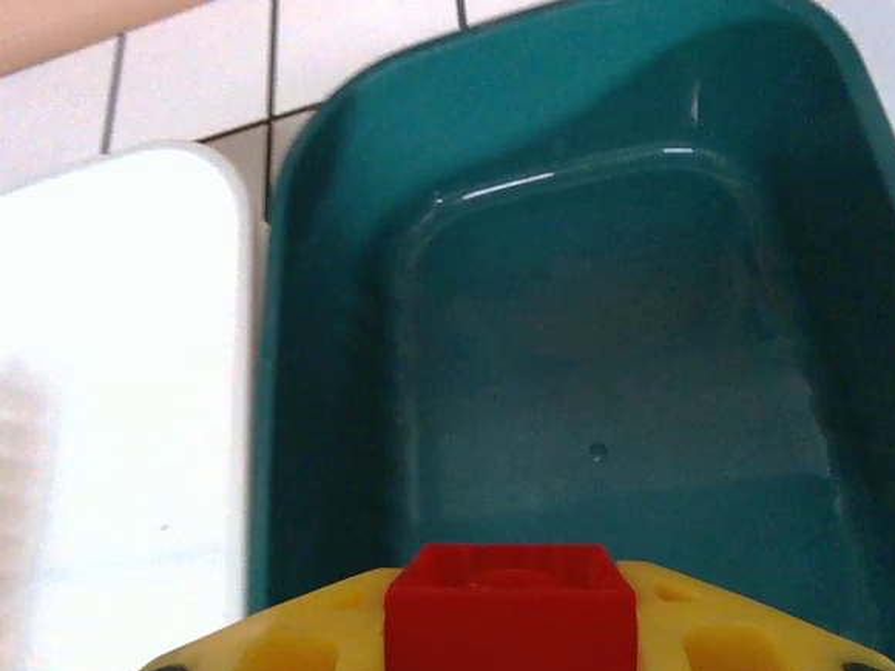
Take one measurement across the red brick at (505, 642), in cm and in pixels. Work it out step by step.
True size ≈ 2.6 cm
Endpoints: (385, 642), (638, 642)
Size in the image = 638 − 385 = 253 px
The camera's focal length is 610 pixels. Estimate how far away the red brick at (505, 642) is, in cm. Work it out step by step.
Distance from the camera = focal length × true size ÷ size in the image = 610 × 2.6 ÷ 253 = 6.3 cm
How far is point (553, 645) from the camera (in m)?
0.063
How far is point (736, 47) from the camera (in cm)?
17.5
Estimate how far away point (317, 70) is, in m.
0.293
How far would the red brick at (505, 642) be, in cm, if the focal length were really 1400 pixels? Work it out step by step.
Distance from the camera = focal length × true size ÷ size in the image = 1400 × 2.6 ÷ 253 = 14.4 cm
